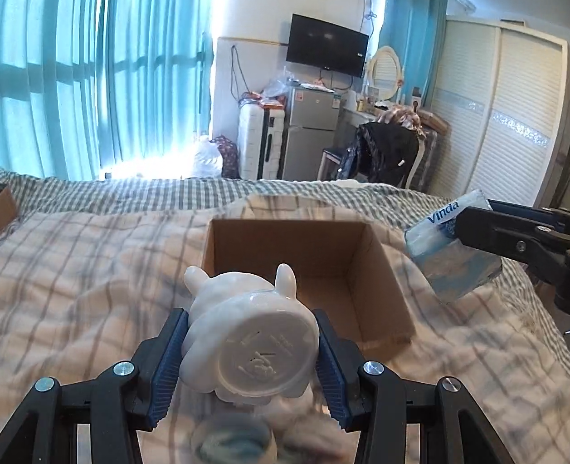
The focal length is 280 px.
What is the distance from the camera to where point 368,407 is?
2.58 inches

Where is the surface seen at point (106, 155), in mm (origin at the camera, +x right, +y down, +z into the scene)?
(-1490, -671, 1953)

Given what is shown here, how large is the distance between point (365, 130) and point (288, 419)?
1.503m

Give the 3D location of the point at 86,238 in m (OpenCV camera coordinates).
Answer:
(-0.340, 0.008, 0.392)

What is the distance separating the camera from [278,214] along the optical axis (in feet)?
1.782

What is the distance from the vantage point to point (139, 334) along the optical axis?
0.269 metres

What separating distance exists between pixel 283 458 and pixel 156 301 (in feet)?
0.800

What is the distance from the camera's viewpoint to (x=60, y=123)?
1.078 m

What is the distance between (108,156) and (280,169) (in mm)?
1468

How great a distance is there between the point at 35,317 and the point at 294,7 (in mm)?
2506

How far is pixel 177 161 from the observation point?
2225 millimetres

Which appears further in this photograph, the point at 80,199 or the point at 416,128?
the point at 416,128

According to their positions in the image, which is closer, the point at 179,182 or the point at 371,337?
the point at 371,337

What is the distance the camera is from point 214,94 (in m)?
2.042

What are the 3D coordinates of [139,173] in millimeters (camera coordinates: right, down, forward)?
(-1176, -498, 2034)

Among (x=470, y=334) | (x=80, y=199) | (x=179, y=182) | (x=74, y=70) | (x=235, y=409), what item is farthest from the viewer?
(x=74, y=70)

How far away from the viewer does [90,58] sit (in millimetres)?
1355

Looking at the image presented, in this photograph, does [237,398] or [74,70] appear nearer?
[237,398]

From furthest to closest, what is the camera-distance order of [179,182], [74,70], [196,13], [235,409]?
[196,13] > [74,70] > [179,182] > [235,409]

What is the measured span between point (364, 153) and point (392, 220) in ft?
3.256

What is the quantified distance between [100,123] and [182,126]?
0.718 m

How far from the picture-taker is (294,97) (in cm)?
186.8

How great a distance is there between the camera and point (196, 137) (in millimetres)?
2246
